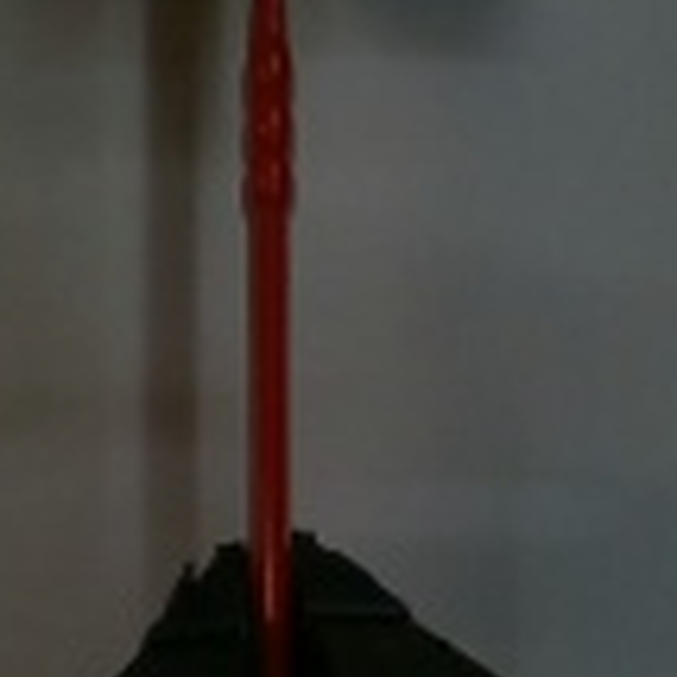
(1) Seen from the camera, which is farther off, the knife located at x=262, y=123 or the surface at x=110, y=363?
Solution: Of the pair the knife located at x=262, y=123 and the surface at x=110, y=363, the one farther out is the surface at x=110, y=363.
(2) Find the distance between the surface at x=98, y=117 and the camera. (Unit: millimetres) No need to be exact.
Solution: In this image, the depth of the surface at x=98, y=117 is roughly 187 millimeters.
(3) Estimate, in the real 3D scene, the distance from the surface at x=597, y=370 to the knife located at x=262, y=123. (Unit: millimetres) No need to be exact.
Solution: The estimated distance from the knife located at x=262, y=123 to the surface at x=597, y=370 is 91 millimeters.
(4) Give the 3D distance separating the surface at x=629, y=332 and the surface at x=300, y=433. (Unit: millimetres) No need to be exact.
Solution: Between the surface at x=629, y=332 and the surface at x=300, y=433, the distance is 61 millimeters.
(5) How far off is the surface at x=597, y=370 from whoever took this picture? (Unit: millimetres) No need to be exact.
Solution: In this image, the depth of the surface at x=597, y=370 is roughly 186 millimeters.
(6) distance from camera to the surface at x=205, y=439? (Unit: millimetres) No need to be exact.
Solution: The distance between the camera and the surface at x=205, y=439 comes out to 185 millimeters.
